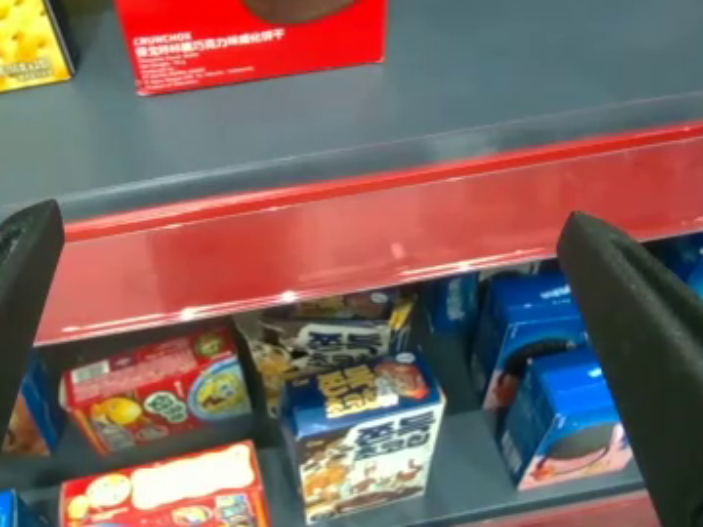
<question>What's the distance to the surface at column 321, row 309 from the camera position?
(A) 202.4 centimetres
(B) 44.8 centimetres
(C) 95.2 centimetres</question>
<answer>B</answer>
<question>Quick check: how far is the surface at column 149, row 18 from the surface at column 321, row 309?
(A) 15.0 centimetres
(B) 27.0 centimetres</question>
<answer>B</answer>
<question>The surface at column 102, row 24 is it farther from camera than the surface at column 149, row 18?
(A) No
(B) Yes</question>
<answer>B</answer>
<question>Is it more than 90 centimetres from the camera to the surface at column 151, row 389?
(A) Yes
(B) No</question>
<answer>B</answer>
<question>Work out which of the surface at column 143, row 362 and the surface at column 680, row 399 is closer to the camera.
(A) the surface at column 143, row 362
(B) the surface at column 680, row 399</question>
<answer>B</answer>
